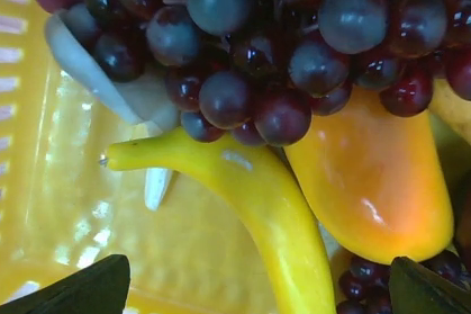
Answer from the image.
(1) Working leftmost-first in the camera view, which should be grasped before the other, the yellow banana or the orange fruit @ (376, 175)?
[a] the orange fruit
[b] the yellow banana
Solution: b
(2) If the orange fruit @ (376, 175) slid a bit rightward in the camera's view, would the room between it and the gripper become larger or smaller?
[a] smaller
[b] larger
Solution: b
